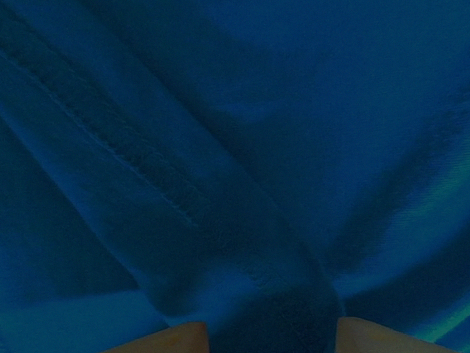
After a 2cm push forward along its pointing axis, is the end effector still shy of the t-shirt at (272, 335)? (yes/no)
no
